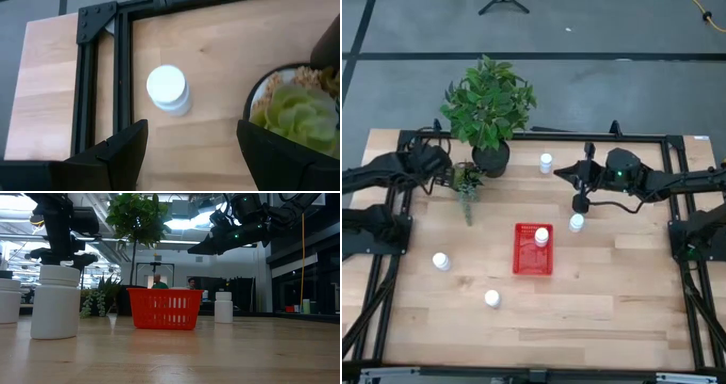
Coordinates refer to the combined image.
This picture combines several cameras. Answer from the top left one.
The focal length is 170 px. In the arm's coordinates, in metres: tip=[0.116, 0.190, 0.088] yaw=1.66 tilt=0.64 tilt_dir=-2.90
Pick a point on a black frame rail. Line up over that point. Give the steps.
Black frame rail: at (123, 63)
Spot straight below the gripper: (190, 135)
Offset right in the picture ≈ -0.081 m
Offset up in the picture ≈ 0.090 m
Picture right, in the arm's axes = (cos(yaw), sin(yaw)) = (cos(1.66), sin(1.66)) = (-0.089, 0.996)
Picture up, in the arm's axes = (-sin(yaw), cos(yaw)) = (-0.996, -0.089)
Move = offset right · picture right + offset up · picture up = -0.081 · (-0.089, 0.996) + 0.090 · (-0.996, -0.089) = (-0.082, -0.089) m
Goal = tip + move = (0.116, 0.190) + (-0.082, -0.089) = (0.034, 0.101) m
Distance to move = √((-0.082)² + (-0.089)²) = 0.121 m
Lined up already (within 0.02 m)? 0.121 ≥ 0.02, so no
